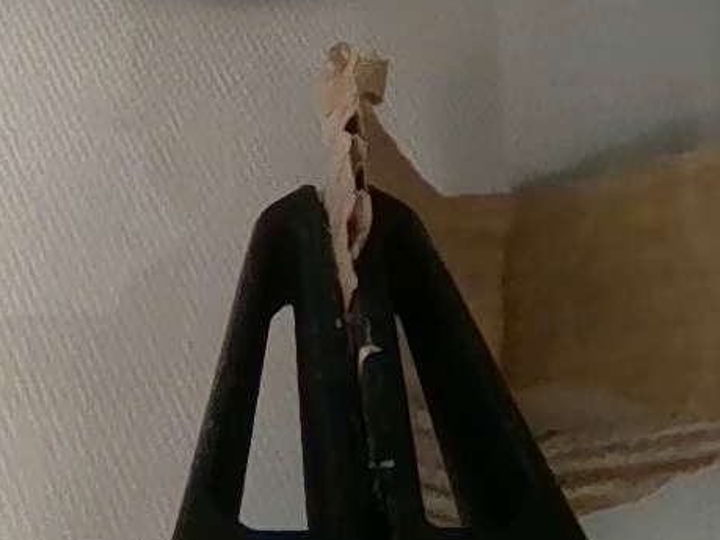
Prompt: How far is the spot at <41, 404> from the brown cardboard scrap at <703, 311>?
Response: 93mm.

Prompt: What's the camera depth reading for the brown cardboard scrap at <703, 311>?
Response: 147mm.

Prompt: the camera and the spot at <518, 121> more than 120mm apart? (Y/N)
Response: Y.

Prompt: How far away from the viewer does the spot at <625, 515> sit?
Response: 148mm.

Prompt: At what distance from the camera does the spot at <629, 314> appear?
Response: 148mm.

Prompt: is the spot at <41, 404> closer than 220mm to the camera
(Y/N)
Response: Y.

